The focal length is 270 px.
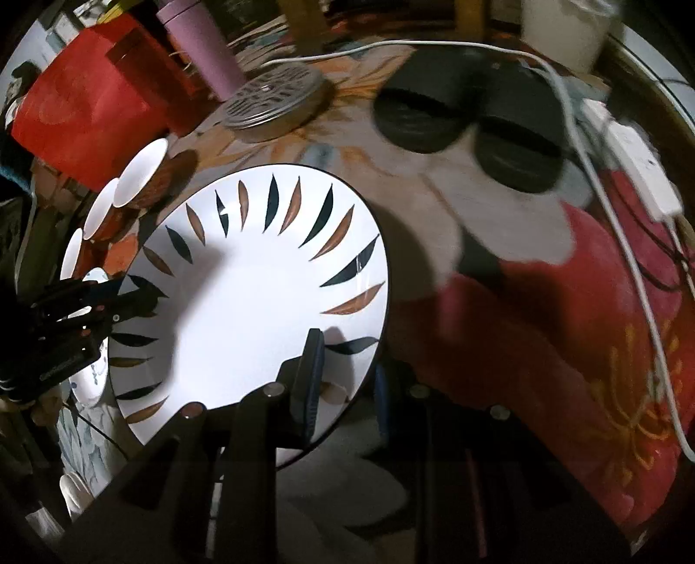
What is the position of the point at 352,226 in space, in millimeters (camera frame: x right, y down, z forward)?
(5, -26, 138)

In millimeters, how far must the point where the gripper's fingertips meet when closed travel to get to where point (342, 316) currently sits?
17

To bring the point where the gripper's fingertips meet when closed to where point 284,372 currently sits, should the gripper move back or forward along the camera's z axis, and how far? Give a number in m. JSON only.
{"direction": "back", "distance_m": 0.039}

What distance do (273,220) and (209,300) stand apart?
72 millimetres

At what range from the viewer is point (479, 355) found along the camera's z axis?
6.24 inches

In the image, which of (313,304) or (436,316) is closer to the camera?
(313,304)

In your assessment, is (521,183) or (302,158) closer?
(521,183)

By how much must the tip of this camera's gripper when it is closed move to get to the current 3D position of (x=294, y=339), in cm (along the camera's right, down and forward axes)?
(-2.8, -0.2, 1.2)

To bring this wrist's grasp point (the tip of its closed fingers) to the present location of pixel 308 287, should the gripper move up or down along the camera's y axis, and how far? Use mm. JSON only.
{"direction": "up", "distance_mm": 30}

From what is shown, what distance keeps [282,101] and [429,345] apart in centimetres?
27.6

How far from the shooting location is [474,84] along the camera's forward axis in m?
0.185

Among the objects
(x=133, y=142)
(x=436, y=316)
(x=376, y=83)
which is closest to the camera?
(x=436, y=316)

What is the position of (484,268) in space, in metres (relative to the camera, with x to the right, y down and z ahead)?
(0.103, -0.006, 0.176)

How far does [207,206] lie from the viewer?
182mm

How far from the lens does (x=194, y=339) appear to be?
0.161 meters

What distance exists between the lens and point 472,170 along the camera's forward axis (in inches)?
8.03

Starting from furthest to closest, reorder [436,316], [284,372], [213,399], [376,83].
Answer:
[376,83]
[436,316]
[213,399]
[284,372]

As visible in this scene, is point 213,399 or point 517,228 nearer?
point 213,399

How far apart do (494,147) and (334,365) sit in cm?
20.9

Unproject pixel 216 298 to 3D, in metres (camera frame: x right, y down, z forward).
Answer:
(-0.088, 0.015, 0.171)

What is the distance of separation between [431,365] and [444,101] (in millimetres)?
217

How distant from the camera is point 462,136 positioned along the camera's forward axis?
217 mm

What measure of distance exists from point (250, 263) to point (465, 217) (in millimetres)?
165

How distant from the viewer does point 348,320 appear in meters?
0.126

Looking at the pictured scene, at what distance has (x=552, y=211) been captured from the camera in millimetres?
175

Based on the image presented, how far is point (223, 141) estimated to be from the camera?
0.989 feet

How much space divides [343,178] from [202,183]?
180mm
